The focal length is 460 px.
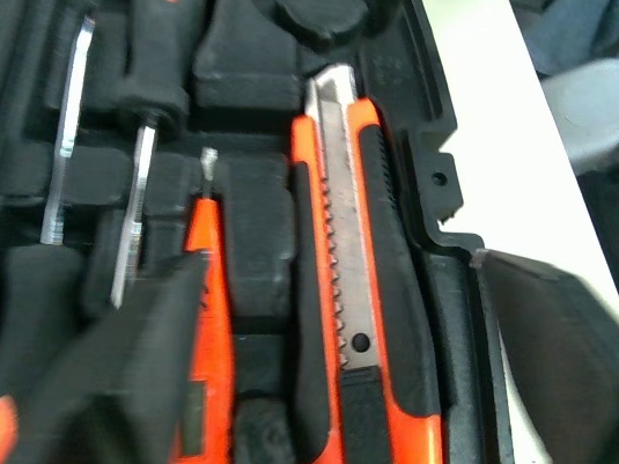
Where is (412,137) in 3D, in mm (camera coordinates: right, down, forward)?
(33, -30, 146)

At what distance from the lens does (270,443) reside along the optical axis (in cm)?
11.3

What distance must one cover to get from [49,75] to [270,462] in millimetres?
136

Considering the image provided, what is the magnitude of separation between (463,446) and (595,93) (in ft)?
1.20

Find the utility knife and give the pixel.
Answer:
(346, 310)

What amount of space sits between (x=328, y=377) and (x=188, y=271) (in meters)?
0.05

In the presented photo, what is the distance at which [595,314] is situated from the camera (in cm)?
6.9

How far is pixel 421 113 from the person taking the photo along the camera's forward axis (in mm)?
157

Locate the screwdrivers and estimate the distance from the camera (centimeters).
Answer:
(139, 183), 13.4 centimeters

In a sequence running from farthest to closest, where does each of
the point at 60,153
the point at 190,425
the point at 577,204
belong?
1. the point at 577,204
2. the point at 60,153
3. the point at 190,425

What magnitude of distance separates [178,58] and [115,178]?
5.0 centimetres

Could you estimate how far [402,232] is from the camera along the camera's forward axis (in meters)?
0.13

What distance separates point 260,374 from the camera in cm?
12.6

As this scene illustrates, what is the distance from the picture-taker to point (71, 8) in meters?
0.16

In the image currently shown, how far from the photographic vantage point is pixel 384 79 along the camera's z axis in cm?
16.2

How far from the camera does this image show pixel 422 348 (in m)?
0.12

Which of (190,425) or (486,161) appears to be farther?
(486,161)

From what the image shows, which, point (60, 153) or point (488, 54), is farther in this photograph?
point (488, 54)

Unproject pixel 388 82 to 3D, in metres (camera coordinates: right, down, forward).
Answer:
(0.028, -0.053, 0.162)
